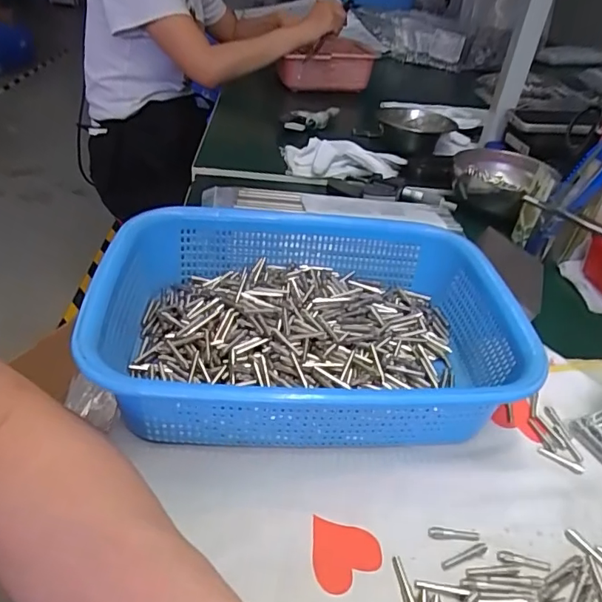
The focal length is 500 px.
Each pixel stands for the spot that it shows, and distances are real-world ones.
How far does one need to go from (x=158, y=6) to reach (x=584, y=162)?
746mm

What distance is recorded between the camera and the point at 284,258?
443 mm

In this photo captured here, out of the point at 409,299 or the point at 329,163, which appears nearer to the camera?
the point at 409,299

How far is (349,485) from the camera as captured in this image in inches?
11.97

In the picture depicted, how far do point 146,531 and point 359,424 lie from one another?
0.446 feet

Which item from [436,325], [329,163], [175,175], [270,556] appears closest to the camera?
[270,556]

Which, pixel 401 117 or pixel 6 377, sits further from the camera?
pixel 401 117

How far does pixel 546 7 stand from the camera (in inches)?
23.39

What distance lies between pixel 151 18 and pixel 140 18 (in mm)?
20

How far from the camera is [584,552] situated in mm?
282

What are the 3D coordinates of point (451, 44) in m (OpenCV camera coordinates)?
(0.382, -0.649, 1.278)

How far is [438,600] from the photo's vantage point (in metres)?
0.25

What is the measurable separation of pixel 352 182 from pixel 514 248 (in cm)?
22.9

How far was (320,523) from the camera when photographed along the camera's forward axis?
0.28 meters

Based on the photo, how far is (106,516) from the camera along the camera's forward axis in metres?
0.22

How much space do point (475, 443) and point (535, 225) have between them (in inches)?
11.03

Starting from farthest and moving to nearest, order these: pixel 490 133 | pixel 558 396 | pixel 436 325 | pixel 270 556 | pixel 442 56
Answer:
pixel 442 56 > pixel 490 133 > pixel 436 325 > pixel 558 396 > pixel 270 556

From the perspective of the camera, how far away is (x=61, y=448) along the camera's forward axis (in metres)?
0.25

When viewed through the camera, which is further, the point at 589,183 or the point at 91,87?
the point at 91,87

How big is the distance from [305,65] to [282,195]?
47.8 centimetres

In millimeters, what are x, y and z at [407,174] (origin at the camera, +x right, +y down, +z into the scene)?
(145, -173, 685)

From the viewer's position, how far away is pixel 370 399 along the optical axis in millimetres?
270

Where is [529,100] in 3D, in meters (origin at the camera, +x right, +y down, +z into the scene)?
(0.470, -0.413, 1.031)
